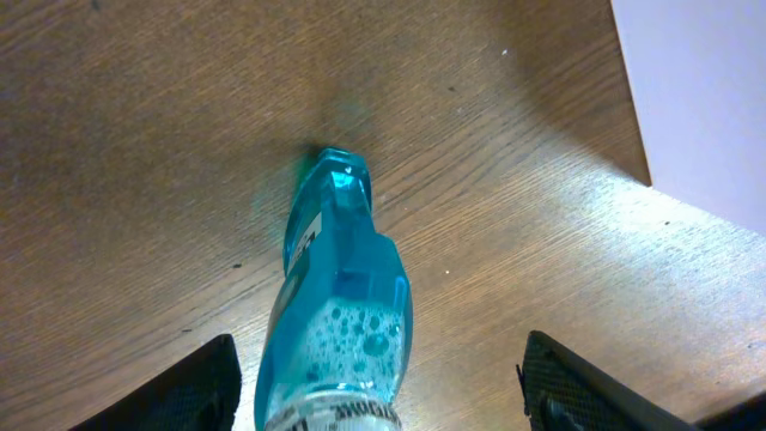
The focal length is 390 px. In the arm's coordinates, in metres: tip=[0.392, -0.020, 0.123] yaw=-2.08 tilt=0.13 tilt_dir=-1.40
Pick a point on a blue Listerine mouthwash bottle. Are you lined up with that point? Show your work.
Blue Listerine mouthwash bottle: pixel (339, 337)
Spot straight below the gripper: (381, 353)
Gap right in the image ≈ -0.010 m
Gap up in the image ≈ 0.006 m
Image right, in the arm's axes = (cos(yaw), sin(yaw)) = (cos(-2.08), sin(-2.08)) = (-0.487, -0.873)
Image up, in the arm's axes = (-sin(yaw), cos(yaw)) = (0.873, -0.487)
Move = gap right × image right + gap up × image up = -0.010 × (-0.487, -0.873) + 0.006 × (0.873, -0.487) = (0.010, 0.006) m
New position = tip + move = (0.392, -0.020) + (0.010, 0.006) = (0.402, -0.014) m
Distance to move = √(0.010² + 0.006²) = 0.012 m
Lined up (within 0.02 m)? 0.012 < 0.02, so yes
